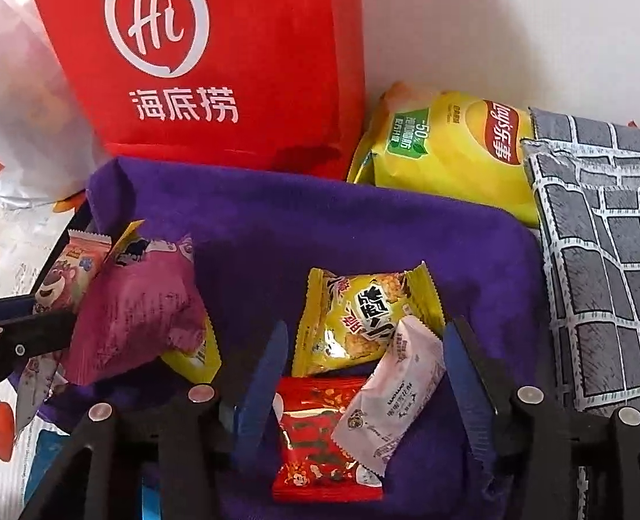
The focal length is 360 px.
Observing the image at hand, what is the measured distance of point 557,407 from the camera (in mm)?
63

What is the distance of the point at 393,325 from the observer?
163 mm

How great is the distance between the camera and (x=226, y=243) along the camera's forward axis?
24.8cm

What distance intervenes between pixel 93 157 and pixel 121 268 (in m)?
0.203

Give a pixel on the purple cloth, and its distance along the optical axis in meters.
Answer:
(301, 223), 0.245 meters

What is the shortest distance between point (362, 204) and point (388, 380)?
11.6 cm

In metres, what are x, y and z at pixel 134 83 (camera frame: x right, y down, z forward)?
(-0.135, -0.119, 0.203)

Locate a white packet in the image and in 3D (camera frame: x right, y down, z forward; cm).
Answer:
(393, 396), at (3.2, 6.4, 15.3)

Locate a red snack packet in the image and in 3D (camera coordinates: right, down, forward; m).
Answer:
(324, 442), at (0.000, 0.087, 0.153)

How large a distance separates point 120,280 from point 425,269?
150 mm

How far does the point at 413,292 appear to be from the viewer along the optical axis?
16.2 centimetres

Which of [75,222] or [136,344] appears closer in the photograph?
[136,344]

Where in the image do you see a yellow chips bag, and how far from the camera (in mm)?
(451, 154), 225 mm

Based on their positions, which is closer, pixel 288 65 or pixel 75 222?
pixel 288 65

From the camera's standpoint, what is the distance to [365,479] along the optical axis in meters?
0.151

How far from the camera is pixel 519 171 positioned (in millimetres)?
221

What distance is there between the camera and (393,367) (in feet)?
0.513

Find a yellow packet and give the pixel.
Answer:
(365, 321)

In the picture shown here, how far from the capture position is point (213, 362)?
0.198 m

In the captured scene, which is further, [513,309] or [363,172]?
[363,172]

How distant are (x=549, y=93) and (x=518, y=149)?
9.1 cm

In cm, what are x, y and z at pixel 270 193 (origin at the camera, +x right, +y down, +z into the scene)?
(-3.5, -4.6, 24.3)
